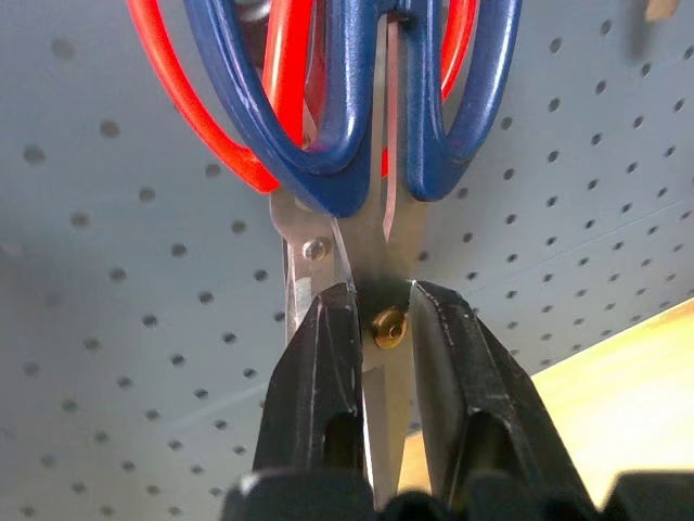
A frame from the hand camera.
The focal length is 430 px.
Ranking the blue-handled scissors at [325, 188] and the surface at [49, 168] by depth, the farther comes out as the surface at [49, 168].
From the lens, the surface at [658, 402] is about 25.8 cm away.
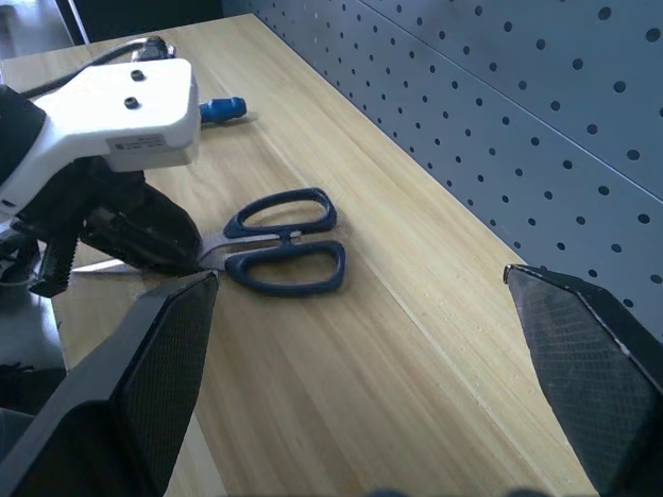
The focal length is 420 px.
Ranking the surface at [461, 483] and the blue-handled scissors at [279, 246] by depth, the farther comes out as the blue-handled scissors at [279, 246].
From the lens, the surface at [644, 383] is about 6.2 cm away.
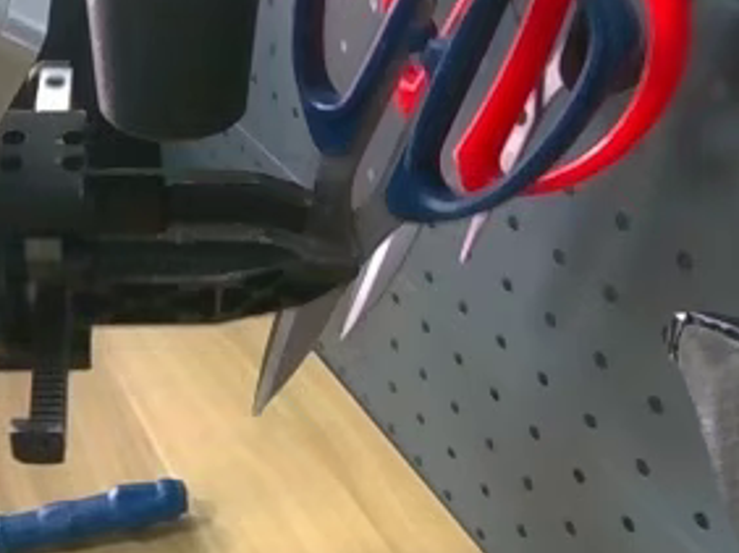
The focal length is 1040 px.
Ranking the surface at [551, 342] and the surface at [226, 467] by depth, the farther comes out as the surface at [226, 467].
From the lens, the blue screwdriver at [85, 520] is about 41.2 cm away.
